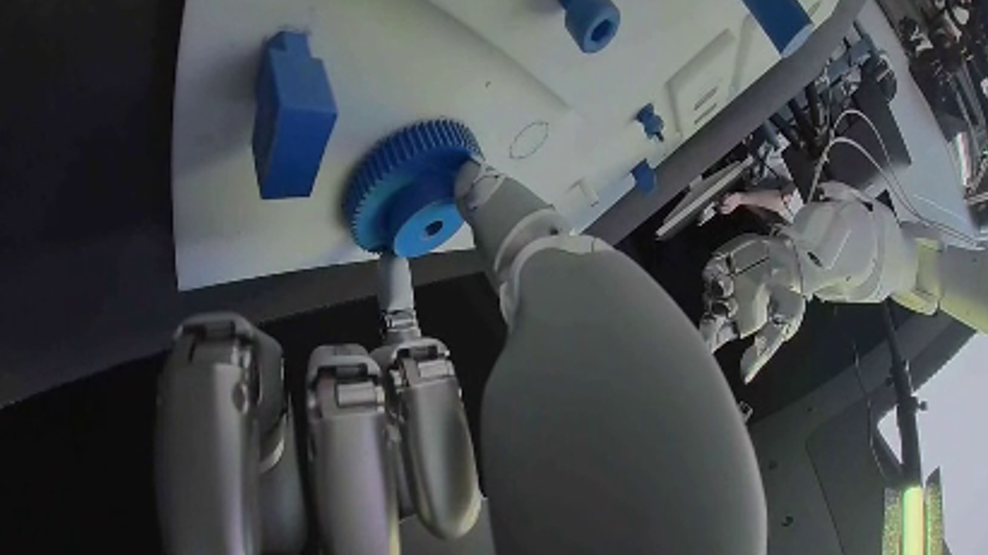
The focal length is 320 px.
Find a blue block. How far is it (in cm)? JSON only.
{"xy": [292, 109], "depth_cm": 4.8}
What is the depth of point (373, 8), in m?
0.062
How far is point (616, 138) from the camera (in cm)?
20.2
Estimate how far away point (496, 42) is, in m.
0.075
